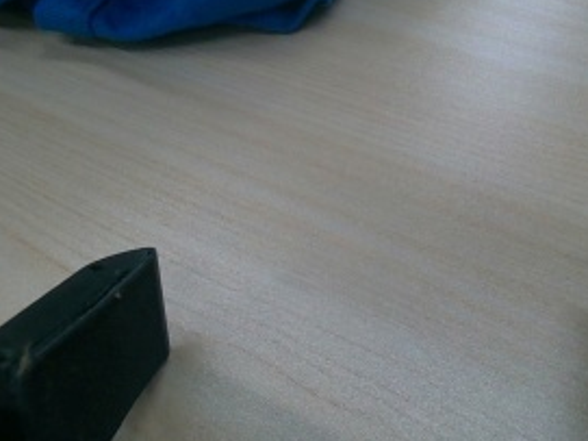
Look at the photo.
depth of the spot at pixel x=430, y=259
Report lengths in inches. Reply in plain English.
The distance from the camera to the spot at pixel x=430, y=259 is 4.2in.
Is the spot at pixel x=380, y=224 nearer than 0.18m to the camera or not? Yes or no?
Yes
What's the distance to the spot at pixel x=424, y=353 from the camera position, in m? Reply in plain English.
Looking through the camera, the spot at pixel x=424, y=353 is about 0.093m away.
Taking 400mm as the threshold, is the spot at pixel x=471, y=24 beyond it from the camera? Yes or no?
No
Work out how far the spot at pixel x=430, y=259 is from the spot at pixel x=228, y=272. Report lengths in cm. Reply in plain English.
distance from the spot at pixel x=430, y=259 to the spot at pixel x=228, y=272 is roughly 4.6cm
